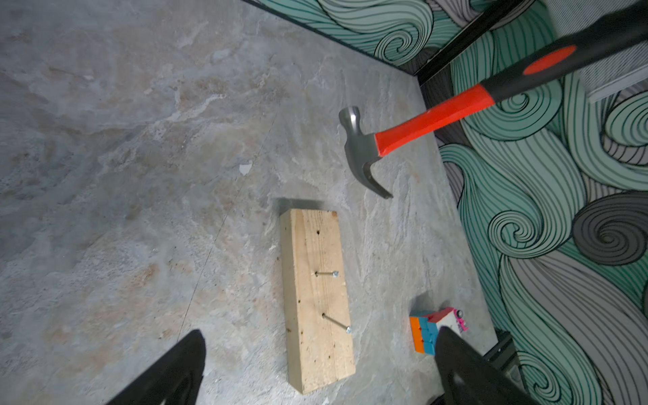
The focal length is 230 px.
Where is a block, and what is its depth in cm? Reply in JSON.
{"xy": [318, 342], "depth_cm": 27.3}
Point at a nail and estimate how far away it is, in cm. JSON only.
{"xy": [347, 328], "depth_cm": 24.3}
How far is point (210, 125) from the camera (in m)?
0.317
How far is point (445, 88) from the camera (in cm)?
68.3
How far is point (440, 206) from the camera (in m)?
0.563
